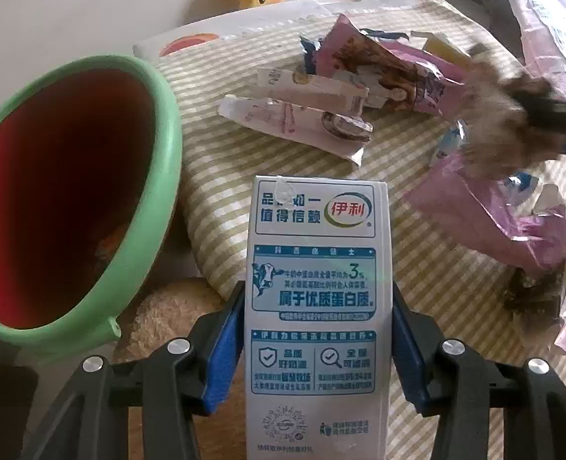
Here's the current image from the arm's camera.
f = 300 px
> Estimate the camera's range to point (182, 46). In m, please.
around 0.253 m
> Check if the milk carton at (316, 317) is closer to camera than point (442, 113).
yes
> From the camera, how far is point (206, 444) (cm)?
around 11.7 cm
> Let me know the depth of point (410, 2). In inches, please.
around 13.6 in
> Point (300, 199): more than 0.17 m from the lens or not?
no
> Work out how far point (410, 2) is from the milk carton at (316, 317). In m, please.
around 0.497 m
